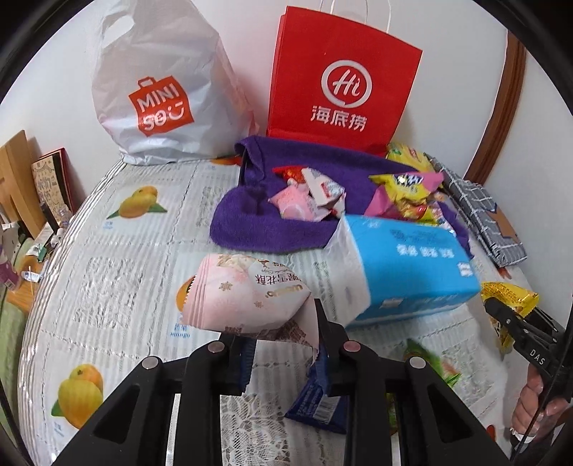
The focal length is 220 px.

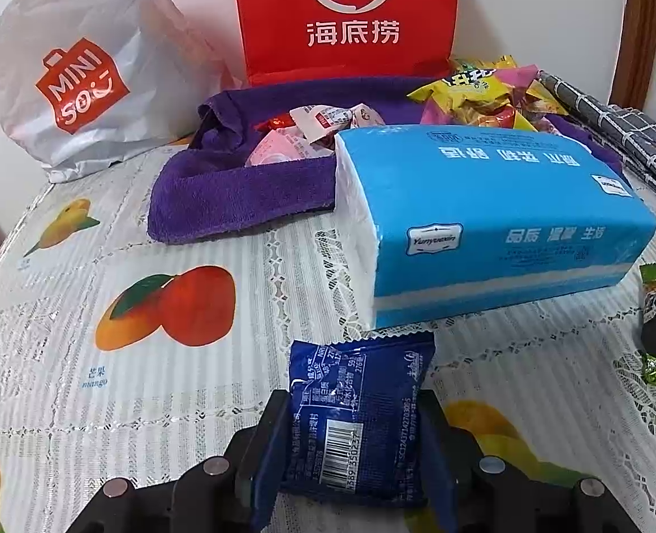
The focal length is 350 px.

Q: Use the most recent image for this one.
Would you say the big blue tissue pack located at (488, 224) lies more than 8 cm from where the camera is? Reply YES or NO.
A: YES
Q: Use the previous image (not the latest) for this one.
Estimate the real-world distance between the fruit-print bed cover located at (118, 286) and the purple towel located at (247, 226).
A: It comes to 14.0 cm.
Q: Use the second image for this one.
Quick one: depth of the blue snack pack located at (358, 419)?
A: Somewhere near 9.9 cm.
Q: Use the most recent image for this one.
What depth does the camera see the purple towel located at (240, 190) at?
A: Roughly 18.2 cm.
